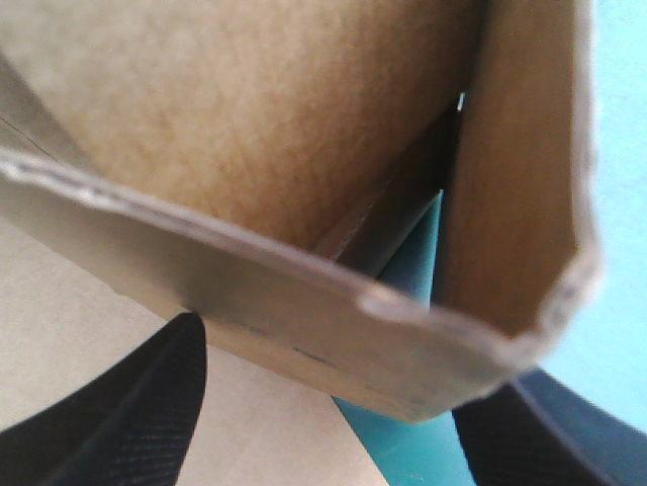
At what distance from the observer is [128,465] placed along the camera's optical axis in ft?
0.26

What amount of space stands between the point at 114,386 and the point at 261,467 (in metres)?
0.14

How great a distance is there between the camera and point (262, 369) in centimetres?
21.6

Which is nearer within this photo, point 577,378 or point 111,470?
point 111,470

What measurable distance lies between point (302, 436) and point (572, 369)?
113 millimetres

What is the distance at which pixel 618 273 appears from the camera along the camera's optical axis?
0.701ft

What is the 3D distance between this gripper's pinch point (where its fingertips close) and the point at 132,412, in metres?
0.05

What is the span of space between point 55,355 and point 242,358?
8.8 centimetres

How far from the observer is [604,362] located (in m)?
0.20

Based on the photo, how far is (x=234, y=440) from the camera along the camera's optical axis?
0.21 m

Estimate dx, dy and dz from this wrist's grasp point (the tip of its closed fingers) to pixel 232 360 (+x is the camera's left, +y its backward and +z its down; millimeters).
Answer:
(41, -97, 30)

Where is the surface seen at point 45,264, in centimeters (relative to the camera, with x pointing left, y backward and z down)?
(13.4, -24.5, 2.2)

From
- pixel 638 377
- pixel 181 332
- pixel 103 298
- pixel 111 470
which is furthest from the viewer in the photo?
pixel 103 298

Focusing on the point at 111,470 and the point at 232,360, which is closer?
the point at 111,470

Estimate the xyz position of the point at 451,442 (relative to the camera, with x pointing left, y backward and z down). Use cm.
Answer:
(-5.1, -19.9, 8.8)

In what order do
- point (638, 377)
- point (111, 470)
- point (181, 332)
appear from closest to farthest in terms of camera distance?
1. point (111, 470)
2. point (181, 332)
3. point (638, 377)

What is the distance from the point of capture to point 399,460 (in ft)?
0.65

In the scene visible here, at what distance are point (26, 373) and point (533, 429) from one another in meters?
0.23

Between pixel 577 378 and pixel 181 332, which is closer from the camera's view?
pixel 181 332

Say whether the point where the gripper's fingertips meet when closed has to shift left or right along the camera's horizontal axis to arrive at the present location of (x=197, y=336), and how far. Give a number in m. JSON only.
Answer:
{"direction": "left", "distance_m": 0.029}

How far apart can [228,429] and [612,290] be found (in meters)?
0.17

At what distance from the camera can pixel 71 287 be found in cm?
24.0

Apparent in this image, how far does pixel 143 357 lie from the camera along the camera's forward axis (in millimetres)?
94

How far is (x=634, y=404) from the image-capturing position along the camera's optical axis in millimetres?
196

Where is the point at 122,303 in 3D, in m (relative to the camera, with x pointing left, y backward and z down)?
(0.092, -0.233, 0.039)

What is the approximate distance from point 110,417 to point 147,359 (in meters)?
0.02

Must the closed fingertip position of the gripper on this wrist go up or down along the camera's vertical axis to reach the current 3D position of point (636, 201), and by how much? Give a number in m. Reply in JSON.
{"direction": "up", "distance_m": 0.040}
